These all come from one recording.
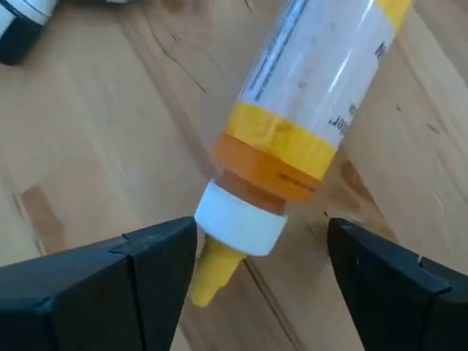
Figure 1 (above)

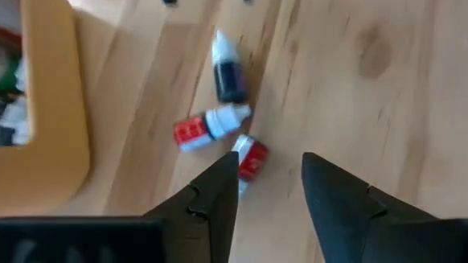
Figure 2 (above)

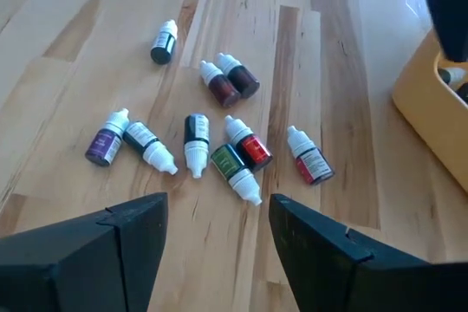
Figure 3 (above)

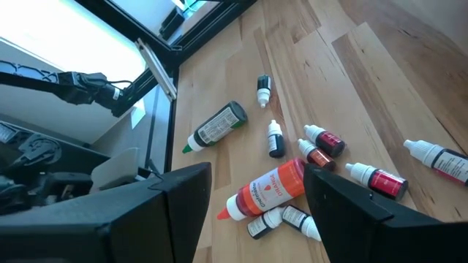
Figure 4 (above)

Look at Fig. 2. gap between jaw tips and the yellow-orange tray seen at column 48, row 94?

150 mm.

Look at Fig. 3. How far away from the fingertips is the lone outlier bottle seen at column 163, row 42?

188 mm.

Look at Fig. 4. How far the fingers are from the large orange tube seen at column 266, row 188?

135 mm.

